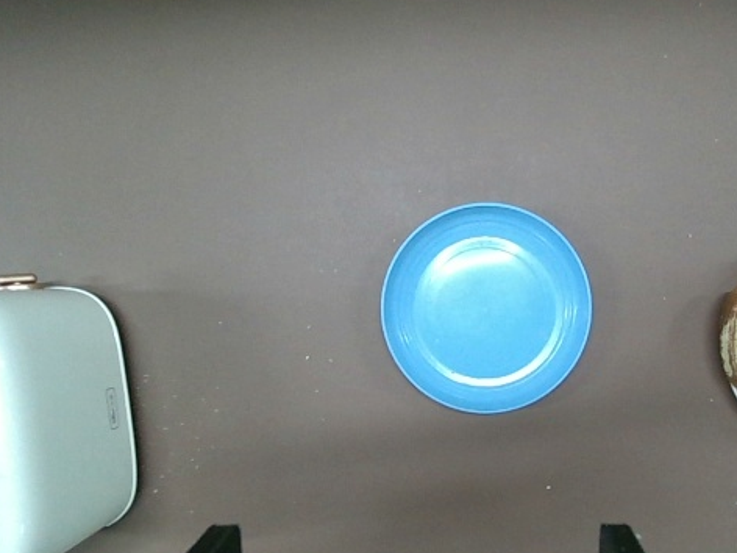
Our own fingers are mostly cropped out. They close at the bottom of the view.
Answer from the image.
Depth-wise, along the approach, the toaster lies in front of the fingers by 0.29 m.
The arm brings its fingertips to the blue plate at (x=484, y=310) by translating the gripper 0.03 m right, 0.02 m up and 0.43 m forward.
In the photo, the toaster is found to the left of the gripper.
